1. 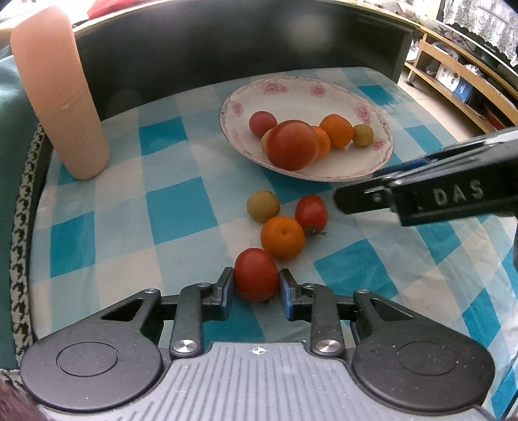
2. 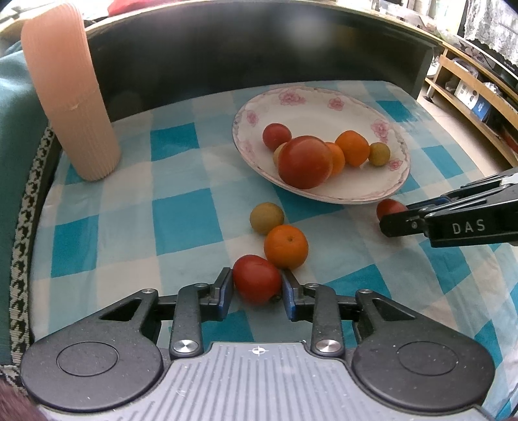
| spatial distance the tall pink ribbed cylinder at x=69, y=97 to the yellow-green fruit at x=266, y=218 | 0.193 m |
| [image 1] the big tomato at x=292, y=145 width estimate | 0.040 m |
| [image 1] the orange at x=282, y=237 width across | 0.031 m |
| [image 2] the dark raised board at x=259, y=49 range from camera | 0.258 m |
